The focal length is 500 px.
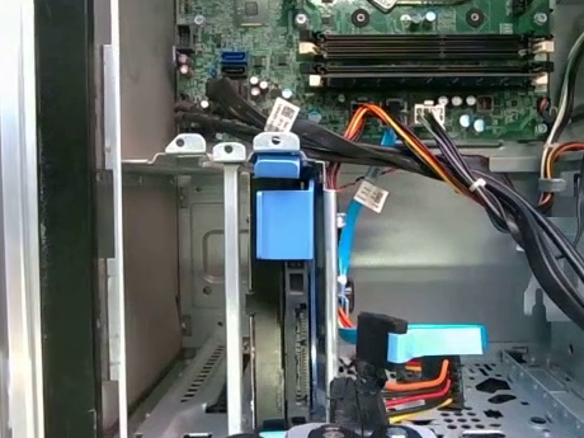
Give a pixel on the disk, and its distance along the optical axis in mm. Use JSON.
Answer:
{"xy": [288, 229], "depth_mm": 192}

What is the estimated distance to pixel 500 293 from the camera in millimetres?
345

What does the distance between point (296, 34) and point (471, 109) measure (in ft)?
0.412

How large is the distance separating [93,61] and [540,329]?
32.4 centimetres

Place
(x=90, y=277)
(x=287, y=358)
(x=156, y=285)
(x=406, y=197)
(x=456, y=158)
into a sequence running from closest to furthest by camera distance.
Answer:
(x=90, y=277)
(x=287, y=358)
(x=456, y=158)
(x=156, y=285)
(x=406, y=197)

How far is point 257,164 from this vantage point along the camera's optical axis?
187mm

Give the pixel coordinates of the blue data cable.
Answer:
[433, 338]

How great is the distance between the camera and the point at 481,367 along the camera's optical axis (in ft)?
1.081

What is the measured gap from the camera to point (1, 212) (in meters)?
0.363

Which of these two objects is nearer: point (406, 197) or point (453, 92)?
point (453, 92)

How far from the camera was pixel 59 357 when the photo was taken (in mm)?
182

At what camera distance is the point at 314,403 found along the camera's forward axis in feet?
0.672

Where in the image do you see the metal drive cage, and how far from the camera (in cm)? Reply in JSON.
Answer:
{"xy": [205, 154], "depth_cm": 19.7}

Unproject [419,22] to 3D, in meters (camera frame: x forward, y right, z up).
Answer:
(0.316, 0.083, 0.128)

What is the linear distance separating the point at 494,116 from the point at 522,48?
0.046m

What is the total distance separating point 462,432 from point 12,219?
1.054 ft

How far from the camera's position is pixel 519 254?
34.3 cm

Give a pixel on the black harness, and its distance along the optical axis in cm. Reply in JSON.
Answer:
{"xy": [516, 229], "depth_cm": 26.3}

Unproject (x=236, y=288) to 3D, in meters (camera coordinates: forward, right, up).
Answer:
(0.197, -0.021, -0.027)

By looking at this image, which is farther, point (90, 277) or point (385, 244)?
point (385, 244)

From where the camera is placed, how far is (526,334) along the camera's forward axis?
346 millimetres
